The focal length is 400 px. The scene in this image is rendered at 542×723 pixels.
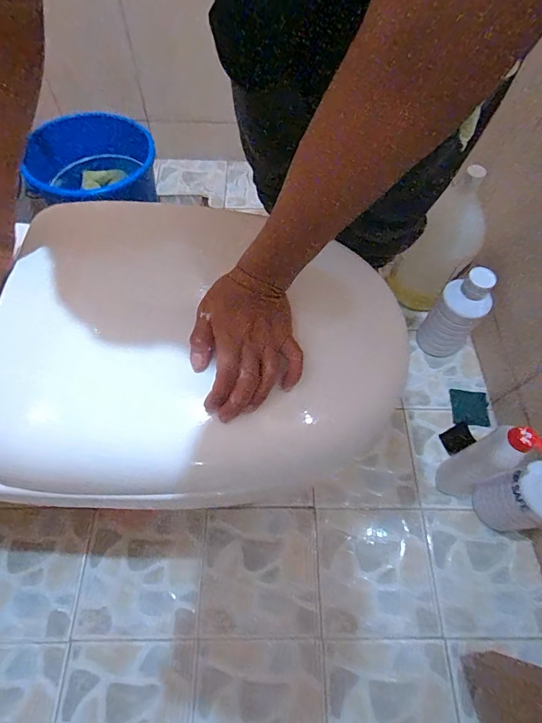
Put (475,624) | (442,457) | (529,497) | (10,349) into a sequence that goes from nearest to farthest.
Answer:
(10,349) < (529,497) < (475,624) < (442,457)

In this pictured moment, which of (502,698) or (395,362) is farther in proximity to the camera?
(395,362)

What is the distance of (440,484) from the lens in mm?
721

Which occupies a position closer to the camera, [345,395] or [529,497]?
[529,497]

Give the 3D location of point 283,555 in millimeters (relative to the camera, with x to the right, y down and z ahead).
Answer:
(22, 331, 677)

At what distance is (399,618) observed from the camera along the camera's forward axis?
63.1 centimetres

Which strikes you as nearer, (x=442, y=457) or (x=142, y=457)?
(x=142, y=457)

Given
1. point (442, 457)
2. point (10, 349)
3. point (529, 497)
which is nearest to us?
point (10, 349)

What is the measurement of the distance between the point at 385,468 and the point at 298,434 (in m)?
0.17

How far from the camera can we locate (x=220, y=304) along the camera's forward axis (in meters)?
0.34

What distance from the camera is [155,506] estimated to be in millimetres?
398

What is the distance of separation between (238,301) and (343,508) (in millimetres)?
514

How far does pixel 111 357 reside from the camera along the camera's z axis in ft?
1.36

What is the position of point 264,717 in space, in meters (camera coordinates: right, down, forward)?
(-0.010, 0.517, 0.575)

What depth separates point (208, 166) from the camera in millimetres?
1112

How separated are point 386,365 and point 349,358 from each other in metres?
0.07

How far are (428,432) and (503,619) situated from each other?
310mm

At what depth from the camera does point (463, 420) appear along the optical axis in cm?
78.9

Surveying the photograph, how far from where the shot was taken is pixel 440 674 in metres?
0.60

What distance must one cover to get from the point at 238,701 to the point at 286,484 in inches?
12.60

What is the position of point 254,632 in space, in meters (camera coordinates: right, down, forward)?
(-0.027, 0.425, 0.624)

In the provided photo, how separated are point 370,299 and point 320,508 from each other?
0.43 meters

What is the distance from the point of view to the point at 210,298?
13.58 inches
